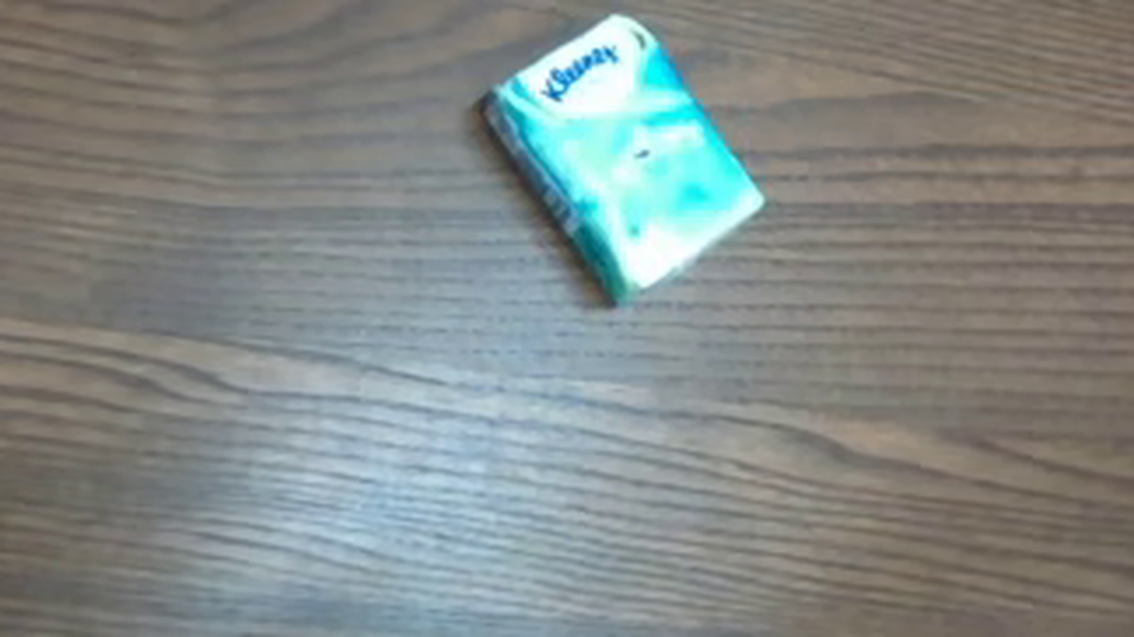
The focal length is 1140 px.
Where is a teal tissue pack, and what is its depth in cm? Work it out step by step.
Pixel: (638, 180)
Edge pixels: (553, 53), (693, 258)
Span in the image = √((693 − 553)² + (258 − 53)²) = 248 px
Actual span ≈ 7.4 cm
Depth = focal length × actual span / span in the image = 1140 × 7.4 / 248 = 34.0 cm
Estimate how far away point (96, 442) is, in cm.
32.1
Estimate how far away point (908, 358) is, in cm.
38.2
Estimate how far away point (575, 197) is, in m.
0.335
